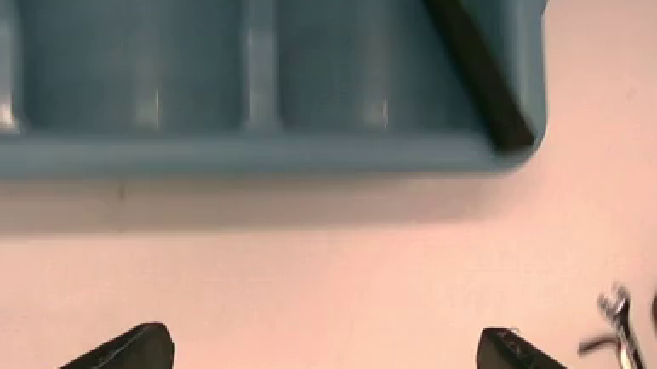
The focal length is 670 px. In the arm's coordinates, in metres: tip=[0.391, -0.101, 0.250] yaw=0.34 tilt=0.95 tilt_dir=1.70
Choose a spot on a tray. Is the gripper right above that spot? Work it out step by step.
Tray: at (150, 155)
Where the gripper would land: (225, 310)
Gap right in the image ≈ -0.041 m
Gap up in the image ≈ 0.068 m
Image right, in the arm's axes = (cos(yaw), sin(yaw)) = (cos(0.34), sin(0.34)) = (0.943, 0.333)
Image up, in the arm's axes = (-sin(yaw), cos(yaw)) = (-0.333, 0.943)
Move = gap right * image right + gap up * image up = -0.041 * (0.943, 0.333) + 0.068 * (-0.333, 0.943) = (-0.061, 0.050) m
Goal = tip + move = (0.391, -0.101) + (-0.061, 0.050) = (0.330, -0.051) m
Length of the move = sqrt((-0.061)^2 + 0.050^2) = 0.079 m
Lined up (within 0.02 m)? 0.079 >= 0.02, so no
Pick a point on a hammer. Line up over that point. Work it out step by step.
Hammer: at (451, 21)
Where the gripper would land: (225, 310)
Gap right in the image ≈ 0.096 m
Gap up in the image ≈ 0.139 m
Image right, in the arm's axes = (cos(yaw), sin(yaw)) = (cos(0.34), sin(0.34)) = (0.943, 0.333)
Image up, in the arm's axes = (-sin(yaw), cos(yaw)) = (-0.333, 0.943)
Move = gap right * image right + gap up * image up = 0.096 * (0.943, 0.333) + 0.139 * (-0.333, 0.943) = (0.044, 0.163) m
Goal = tip + move = (0.391, -0.101) + (0.044, 0.163) = (0.435, 0.062) m
Length of the move = sqrt(0.044^2 + 0.163^2) = 0.169 m
Lined up already (within 0.02 m)? 0.169 >= 0.02, so no
